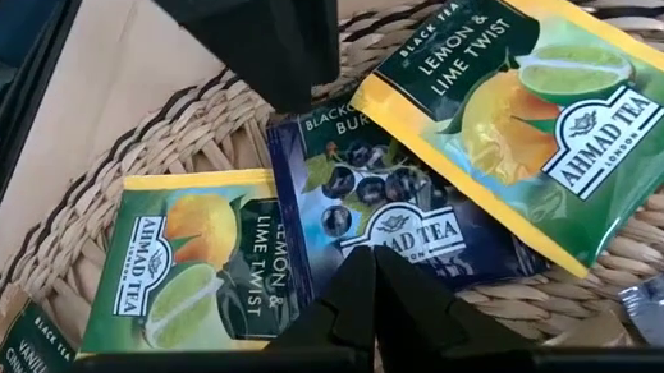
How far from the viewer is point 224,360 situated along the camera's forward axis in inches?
1.38

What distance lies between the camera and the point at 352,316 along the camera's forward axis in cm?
6.7

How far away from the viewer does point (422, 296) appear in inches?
2.95

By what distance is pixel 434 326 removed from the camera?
6.4 centimetres

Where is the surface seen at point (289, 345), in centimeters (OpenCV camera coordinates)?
(-0.6, 2.2, 5.8)

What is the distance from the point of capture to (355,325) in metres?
0.07

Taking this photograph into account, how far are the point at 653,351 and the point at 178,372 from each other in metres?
0.04

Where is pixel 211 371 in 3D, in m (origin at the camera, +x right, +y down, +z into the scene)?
(-0.010, 0.016, 0.035)

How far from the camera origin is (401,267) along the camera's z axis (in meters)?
0.09

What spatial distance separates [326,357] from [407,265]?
2.30 inches

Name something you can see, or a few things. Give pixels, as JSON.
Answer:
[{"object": "dark blue sachet", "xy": [357, 190]}]

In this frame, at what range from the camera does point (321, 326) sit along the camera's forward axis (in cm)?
6.4

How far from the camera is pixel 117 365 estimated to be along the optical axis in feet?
0.12
